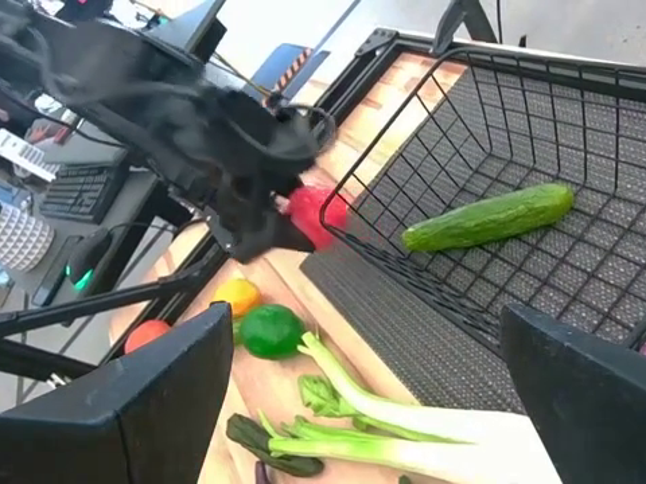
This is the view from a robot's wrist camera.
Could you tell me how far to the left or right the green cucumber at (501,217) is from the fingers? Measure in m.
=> 0.153m to the right.
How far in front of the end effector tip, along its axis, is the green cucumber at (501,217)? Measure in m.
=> About 0.309m, forward only.
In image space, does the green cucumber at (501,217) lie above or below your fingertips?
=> The green cucumber at (501,217) appears above the fingertips in the picture.
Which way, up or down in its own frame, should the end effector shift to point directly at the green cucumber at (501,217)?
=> Move down.
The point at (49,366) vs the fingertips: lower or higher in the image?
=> In the image, the point at (49,366) appears lower than the fingertips.
